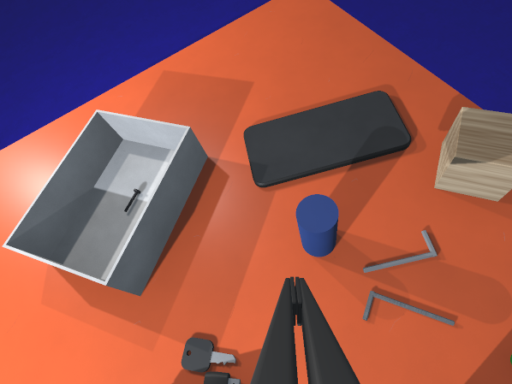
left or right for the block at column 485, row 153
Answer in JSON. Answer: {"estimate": "right"}
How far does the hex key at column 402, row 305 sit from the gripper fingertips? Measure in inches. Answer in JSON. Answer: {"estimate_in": 4.8}
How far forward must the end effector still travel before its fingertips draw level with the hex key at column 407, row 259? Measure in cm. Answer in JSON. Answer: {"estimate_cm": 8.4}
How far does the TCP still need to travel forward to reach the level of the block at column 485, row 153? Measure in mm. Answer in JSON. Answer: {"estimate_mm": 95}
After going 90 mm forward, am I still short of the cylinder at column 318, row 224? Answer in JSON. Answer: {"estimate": false}
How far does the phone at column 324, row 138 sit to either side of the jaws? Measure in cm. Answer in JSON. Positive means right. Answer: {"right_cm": 4.0}
